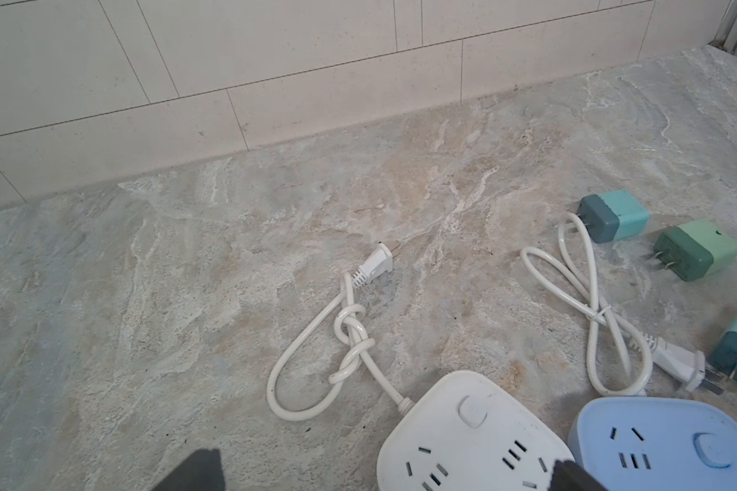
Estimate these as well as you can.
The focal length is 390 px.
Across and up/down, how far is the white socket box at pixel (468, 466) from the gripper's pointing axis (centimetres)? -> Go 5.0cm right and 12.2cm down.
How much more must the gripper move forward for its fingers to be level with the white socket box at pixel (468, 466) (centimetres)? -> The white socket box at pixel (468, 466): 8.7cm.
